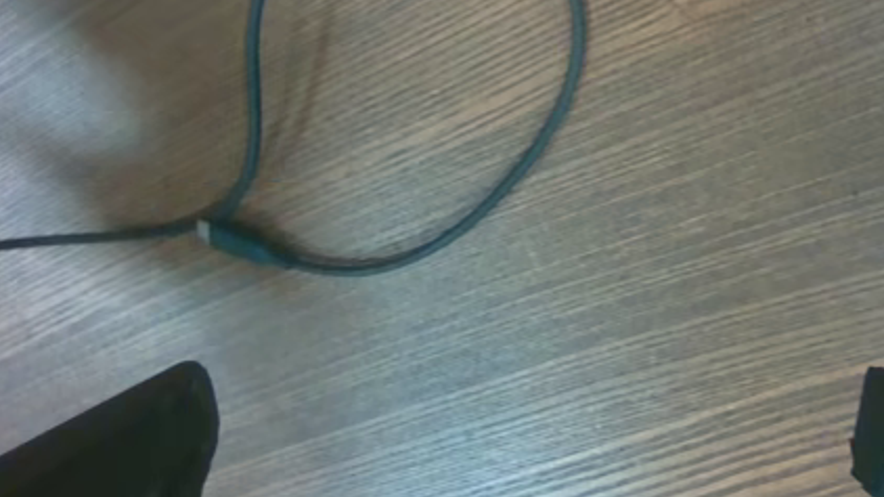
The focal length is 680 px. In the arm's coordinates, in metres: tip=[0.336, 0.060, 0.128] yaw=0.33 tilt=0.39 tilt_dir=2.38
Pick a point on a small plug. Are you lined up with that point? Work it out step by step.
Small plug: pixel (244, 240)
Going straight down, the gripper lands at: (623, 221)
Gap right in the image ≈ -0.142 m
Gap up in the image ≈ -0.014 m
Image right, in the arm's axes = (cos(yaw), sin(yaw)) = (cos(0.33), sin(0.33)) = (0.946, 0.324)
Image up, in the arm's axes = (-sin(yaw), cos(yaw)) = (-0.324, 0.946)
Move = gap right · image right + gap up · image up = -0.142 · (0.946, 0.324) + (-0.014) · (-0.324, 0.946) = (-0.130, -0.059) m
New position = tip + move = (0.336, 0.060) + (-0.130, -0.059) = (0.206, 0.001) m
Distance to move = √((-0.130)² + (-0.059)²) = 0.143 m
Lined up (within 0.02 m)? 0.143 ≥ 0.02, so no
